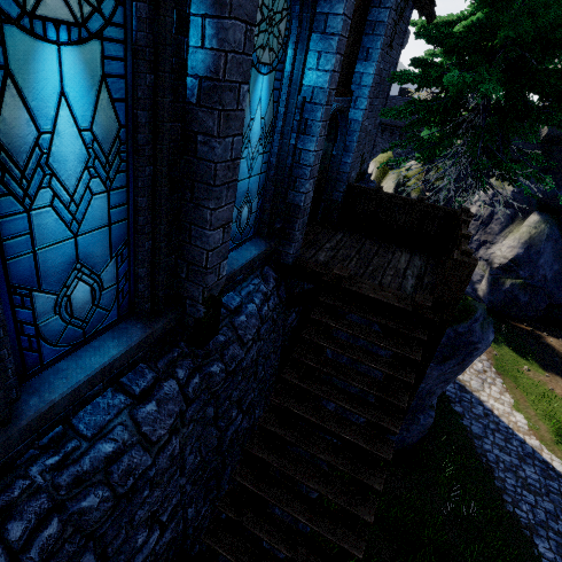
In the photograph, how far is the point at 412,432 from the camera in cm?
1238

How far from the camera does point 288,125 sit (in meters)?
5.62

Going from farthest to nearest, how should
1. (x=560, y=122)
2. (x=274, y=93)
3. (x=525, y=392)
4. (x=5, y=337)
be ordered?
1. (x=525, y=392)
2. (x=560, y=122)
3. (x=274, y=93)
4. (x=5, y=337)

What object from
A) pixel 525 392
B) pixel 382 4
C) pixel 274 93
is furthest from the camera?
pixel 525 392

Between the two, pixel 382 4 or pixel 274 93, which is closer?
pixel 274 93

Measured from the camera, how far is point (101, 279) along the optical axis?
3302 millimetres

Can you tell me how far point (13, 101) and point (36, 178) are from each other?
1.65 feet

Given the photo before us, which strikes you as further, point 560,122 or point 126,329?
point 560,122

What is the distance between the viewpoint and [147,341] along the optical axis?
395 centimetres

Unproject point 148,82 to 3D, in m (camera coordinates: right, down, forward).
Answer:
(-1.11, -1.65, 2.87)

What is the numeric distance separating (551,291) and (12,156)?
27.9 metres

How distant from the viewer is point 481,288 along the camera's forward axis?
25.0 m

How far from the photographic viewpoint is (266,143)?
547 cm

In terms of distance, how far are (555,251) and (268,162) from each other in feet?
79.4

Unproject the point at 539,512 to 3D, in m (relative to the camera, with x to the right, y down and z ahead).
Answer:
(8.24, 7.40, 13.02)

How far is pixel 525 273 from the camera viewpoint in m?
23.6

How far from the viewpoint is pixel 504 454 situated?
14750 mm

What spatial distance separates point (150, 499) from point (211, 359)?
1.72 meters

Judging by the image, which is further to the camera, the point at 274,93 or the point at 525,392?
the point at 525,392

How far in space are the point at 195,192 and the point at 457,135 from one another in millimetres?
9508

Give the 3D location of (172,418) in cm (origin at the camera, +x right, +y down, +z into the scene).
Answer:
(-127, 157, 423)

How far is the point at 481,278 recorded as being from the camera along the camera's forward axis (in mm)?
25182

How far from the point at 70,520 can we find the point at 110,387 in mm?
1183
